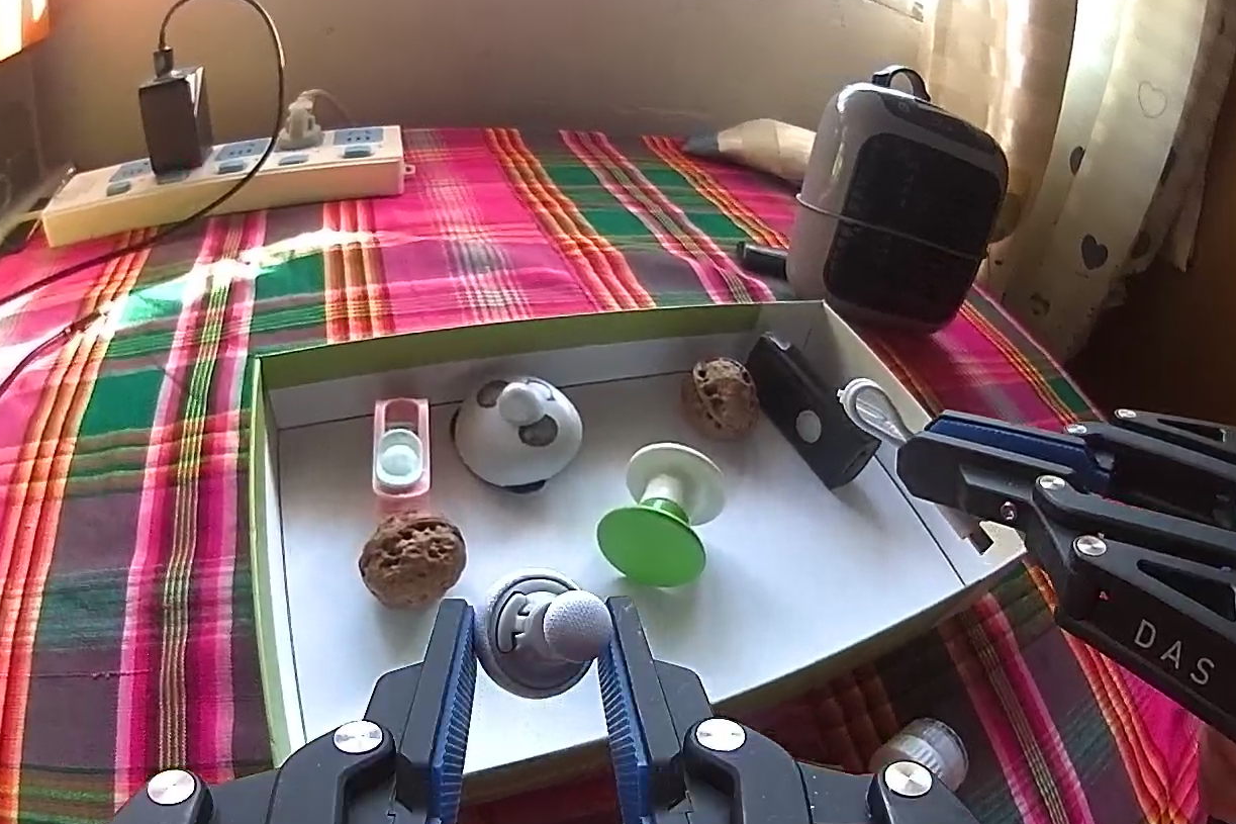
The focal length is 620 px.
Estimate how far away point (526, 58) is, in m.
0.481
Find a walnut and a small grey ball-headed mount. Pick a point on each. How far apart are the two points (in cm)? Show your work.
Walnut: at (413, 560), depth: about 16.1 cm
Small grey ball-headed mount: at (535, 631), depth: about 10.7 cm
Difference across the image: about 3.2 cm
Depth difference = 16.1 - 10.7 = 5.4 cm
Total distance = sqrt(difference across the image^2 + depth difference^2) = sqrt(3.2^2 + 5.4^2) = 6.3 cm
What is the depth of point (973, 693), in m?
0.169
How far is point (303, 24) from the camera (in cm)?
41.5
